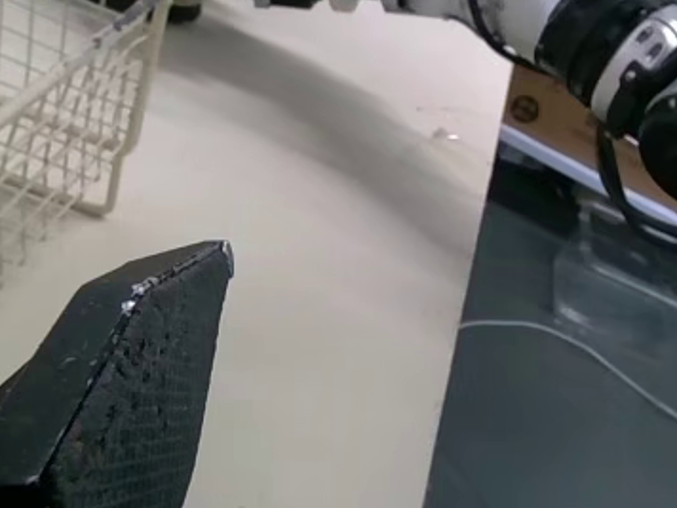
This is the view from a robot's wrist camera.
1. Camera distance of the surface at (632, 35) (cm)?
Depth: 35.8 centimetres.
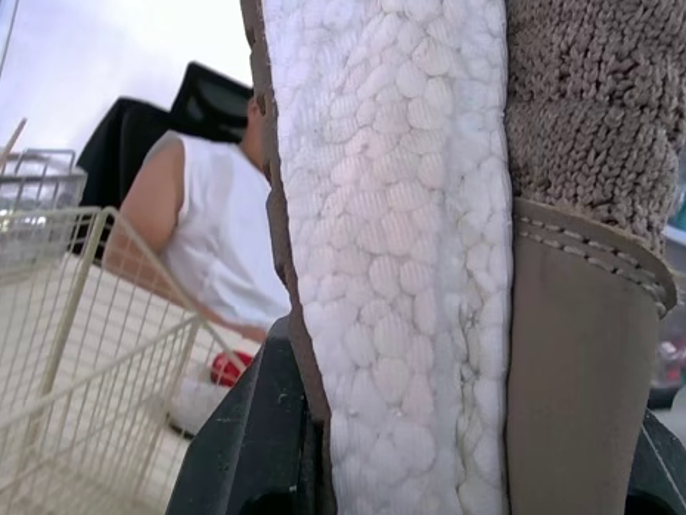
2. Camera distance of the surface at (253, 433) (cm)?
Depth: 6.2 centimetres.
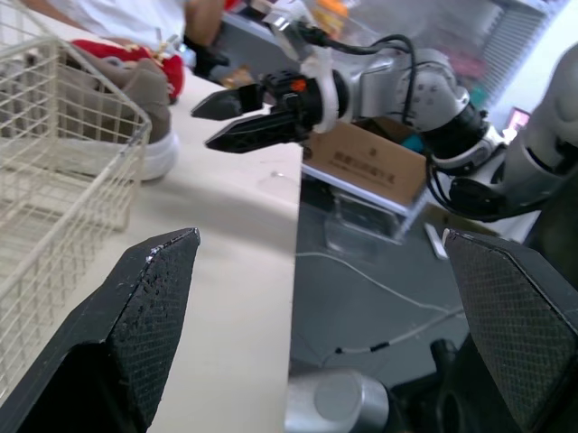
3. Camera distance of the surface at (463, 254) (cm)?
Depth: 9.3 centimetres.
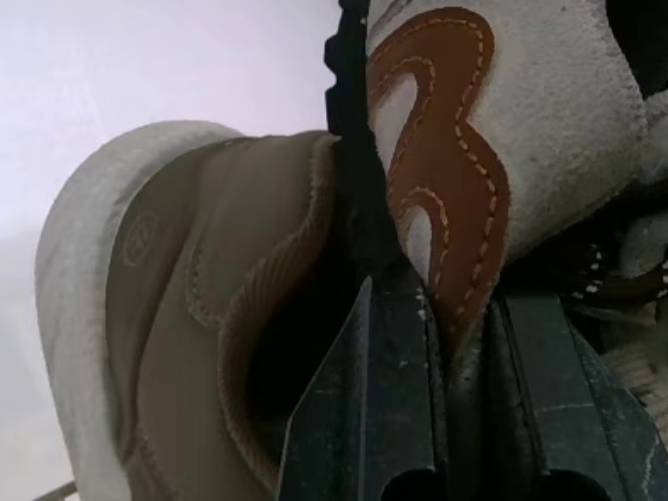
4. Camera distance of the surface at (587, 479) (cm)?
Depth: 6.0 centimetres.
